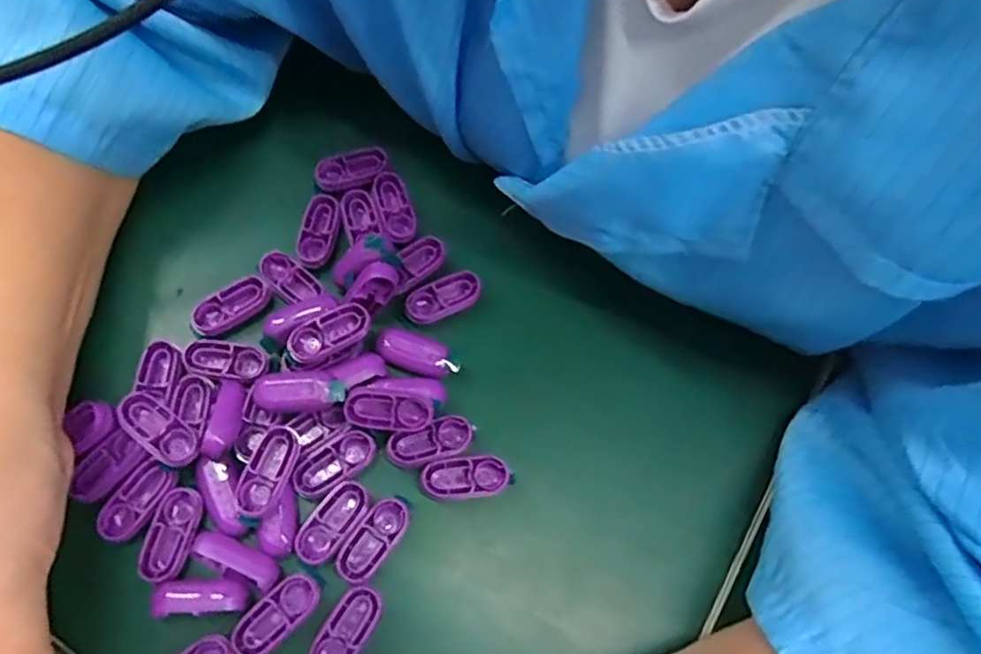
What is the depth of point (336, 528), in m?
0.243
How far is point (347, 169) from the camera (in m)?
0.299
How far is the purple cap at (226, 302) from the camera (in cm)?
27.7
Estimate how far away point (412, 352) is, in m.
0.267
